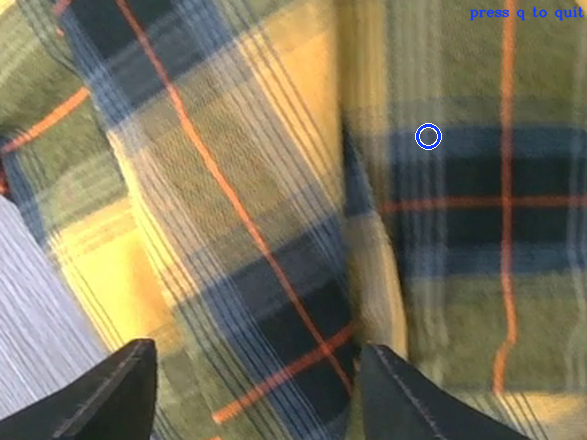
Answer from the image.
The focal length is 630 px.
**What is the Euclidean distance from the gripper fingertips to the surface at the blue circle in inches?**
4.0 inches

